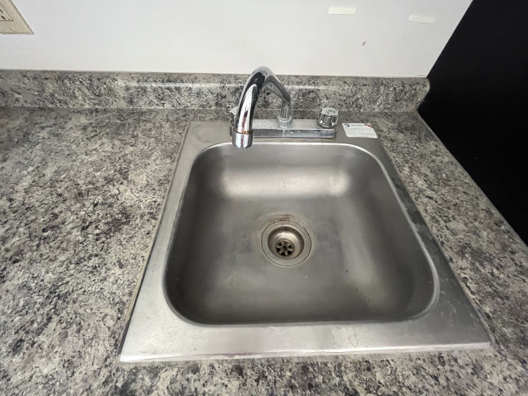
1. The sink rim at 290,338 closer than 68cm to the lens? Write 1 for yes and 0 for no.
1
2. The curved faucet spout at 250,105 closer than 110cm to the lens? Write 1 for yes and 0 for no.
1
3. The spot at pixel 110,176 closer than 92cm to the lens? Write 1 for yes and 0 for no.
1
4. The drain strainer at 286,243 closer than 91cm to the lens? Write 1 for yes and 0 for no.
1
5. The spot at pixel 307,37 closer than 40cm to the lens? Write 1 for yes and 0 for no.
0
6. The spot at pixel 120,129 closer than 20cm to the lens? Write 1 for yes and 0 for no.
0
